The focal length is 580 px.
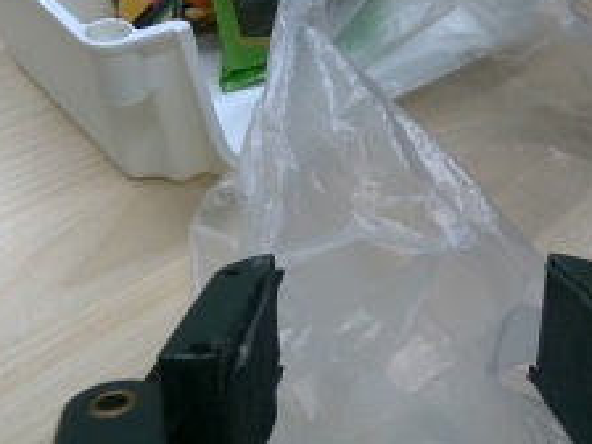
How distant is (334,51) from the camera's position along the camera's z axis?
0.150m

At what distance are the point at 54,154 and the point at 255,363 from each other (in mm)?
239

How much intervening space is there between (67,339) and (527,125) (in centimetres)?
24.5

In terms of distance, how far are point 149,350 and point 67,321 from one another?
0.113 ft

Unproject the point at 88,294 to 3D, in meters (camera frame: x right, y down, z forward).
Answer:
(-0.078, 0.028, 0.229)

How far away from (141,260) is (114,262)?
1.0cm

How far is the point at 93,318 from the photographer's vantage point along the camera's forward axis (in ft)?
0.724

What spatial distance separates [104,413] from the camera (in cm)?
6.7

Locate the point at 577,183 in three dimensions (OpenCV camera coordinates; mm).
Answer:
(140, -19, 271)

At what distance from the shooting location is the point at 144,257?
0.242 metres

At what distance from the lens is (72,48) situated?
0.223 meters

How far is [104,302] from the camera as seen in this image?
226 millimetres

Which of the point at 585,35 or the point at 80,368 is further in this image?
the point at 585,35

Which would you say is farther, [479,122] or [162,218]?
[479,122]

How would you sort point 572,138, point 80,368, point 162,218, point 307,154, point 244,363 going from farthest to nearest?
1. point 572,138
2. point 162,218
3. point 80,368
4. point 307,154
5. point 244,363

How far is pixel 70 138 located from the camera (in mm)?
298

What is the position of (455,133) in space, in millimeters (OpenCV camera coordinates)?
(85, -47, 300)

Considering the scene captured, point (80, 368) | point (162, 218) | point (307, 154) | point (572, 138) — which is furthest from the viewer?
point (572, 138)

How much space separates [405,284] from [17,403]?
145 mm

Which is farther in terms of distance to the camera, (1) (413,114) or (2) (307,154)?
(1) (413,114)

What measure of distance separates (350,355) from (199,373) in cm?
5.6

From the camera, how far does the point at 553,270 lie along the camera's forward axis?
0.088 metres

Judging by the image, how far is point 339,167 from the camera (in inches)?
5.32
